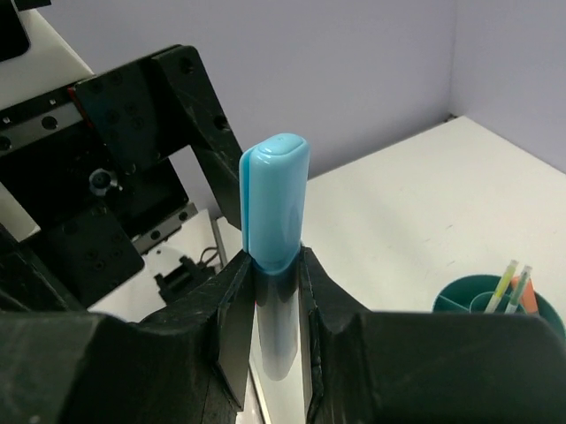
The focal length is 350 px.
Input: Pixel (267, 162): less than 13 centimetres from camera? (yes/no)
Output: yes
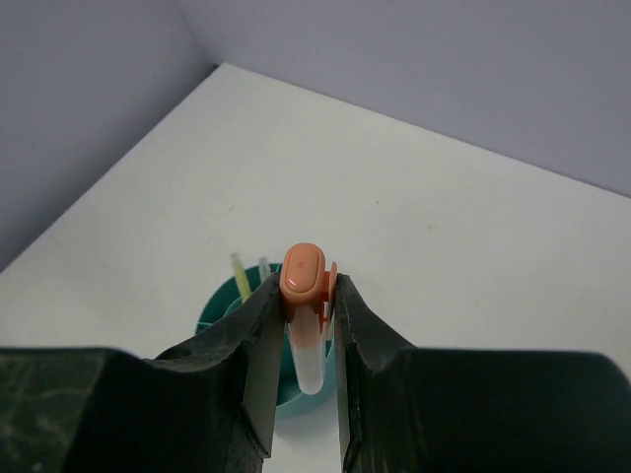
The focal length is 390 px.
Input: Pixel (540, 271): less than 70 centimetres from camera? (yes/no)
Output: yes
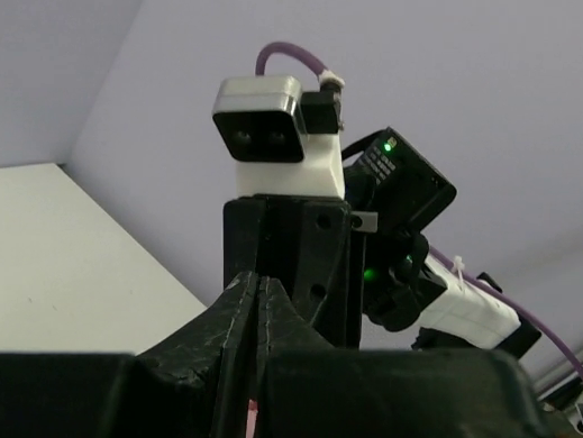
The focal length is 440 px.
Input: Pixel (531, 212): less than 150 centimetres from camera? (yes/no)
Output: yes
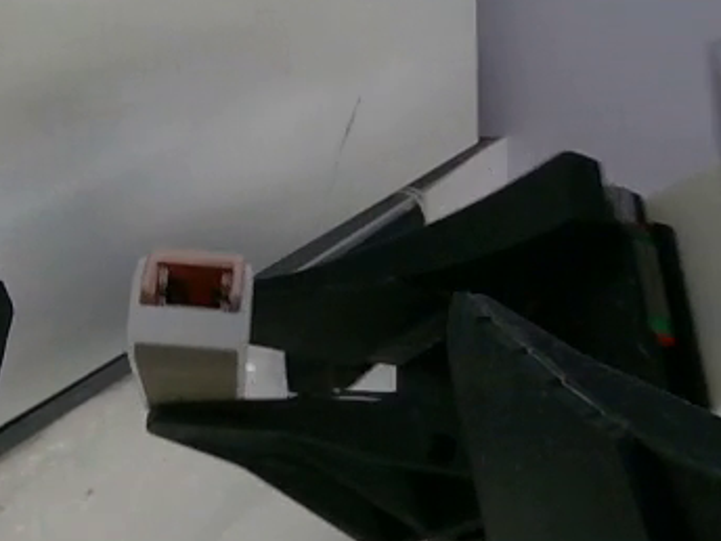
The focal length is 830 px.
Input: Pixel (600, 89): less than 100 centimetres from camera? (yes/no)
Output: yes
